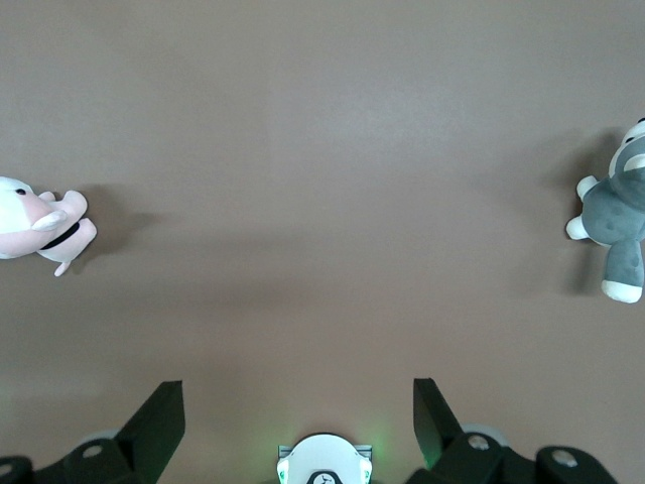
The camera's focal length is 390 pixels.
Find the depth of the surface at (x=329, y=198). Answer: Relative to the camera, the surface at (x=329, y=198) sits at a depth of 67.9 cm.
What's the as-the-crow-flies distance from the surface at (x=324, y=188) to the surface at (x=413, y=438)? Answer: The distance from the surface at (x=324, y=188) to the surface at (x=413, y=438) is 52.3 cm.
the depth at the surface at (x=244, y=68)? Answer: The estimated depth of the surface at (x=244, y=68) from the camera is 63.7 cm.
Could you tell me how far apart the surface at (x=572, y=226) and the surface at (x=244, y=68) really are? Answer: The direct distance between the surface at (x=572, y=226) and the surface at (x=244, y=68) works out to 62.3 cm.
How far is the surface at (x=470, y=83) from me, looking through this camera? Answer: The distance between the lens and the surface at (x=470, y=83) is 64.2 cm.
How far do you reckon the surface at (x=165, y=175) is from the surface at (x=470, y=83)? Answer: Measured in 3D, the distance from the surface at (x=165, y=175) to the surface at (x=470, y=83) is 53.7 cm.
